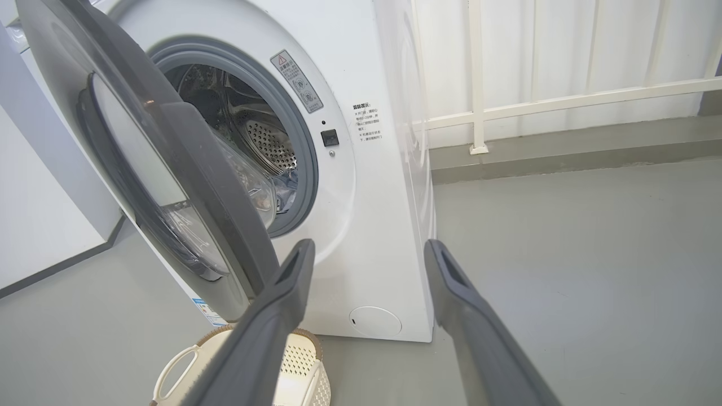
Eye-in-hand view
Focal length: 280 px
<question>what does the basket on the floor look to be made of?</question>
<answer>plastic</answer>
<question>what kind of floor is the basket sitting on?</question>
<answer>smooth grey floor</answer>
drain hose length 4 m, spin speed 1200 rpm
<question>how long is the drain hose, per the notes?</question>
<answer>4 m</answer>
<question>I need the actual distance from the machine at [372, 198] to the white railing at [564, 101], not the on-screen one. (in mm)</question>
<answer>955 millimeters</answer>
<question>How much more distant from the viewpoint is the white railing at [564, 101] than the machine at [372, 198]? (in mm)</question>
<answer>558 millimeters</answer>
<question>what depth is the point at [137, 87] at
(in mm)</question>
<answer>167 millimeters</answer>
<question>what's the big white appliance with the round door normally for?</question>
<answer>washing clothes</answer>
